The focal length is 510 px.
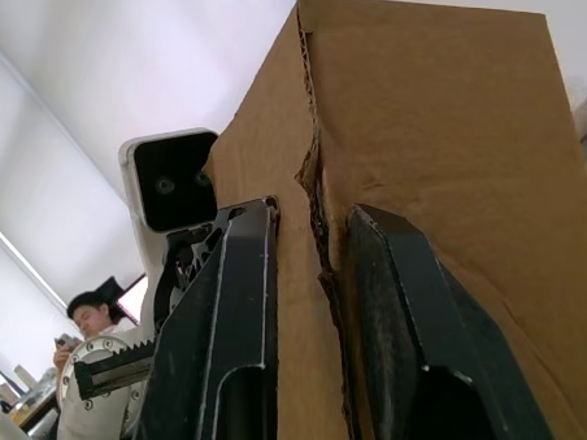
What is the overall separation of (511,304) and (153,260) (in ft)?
0.522

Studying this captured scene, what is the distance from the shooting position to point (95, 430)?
0.279 meters

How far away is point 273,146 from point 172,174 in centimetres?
11.0

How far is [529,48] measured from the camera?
0.420 ft

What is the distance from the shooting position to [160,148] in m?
0.222

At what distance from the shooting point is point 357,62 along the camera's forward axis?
10.8cm

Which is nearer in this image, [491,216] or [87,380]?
[491,216]

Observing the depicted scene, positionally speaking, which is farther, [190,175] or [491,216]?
[190,175]

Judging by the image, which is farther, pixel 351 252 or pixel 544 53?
pixel 544 53

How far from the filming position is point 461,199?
0.370ft

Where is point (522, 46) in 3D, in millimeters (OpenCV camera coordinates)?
(58, -44, 127)

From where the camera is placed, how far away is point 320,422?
101mm

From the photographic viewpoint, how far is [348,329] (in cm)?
9.2

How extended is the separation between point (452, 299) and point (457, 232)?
44mm

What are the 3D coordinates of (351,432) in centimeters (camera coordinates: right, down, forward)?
(1.0, 3.6, 8.9)

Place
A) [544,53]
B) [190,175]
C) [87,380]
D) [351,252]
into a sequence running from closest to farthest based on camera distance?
[351,252]
[544,53]
[87,380]
[190,175]

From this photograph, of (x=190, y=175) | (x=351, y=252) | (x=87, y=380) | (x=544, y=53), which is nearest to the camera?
(x=351, y=252)

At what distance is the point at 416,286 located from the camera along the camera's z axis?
70mm

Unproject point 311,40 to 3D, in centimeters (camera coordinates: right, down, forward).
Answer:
(0.4, -3.8, 10.5)

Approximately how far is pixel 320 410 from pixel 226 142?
0.115 meters

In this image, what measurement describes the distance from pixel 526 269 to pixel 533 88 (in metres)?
0.046

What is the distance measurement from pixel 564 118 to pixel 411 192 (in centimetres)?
5.1

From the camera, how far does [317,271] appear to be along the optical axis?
10.1cm
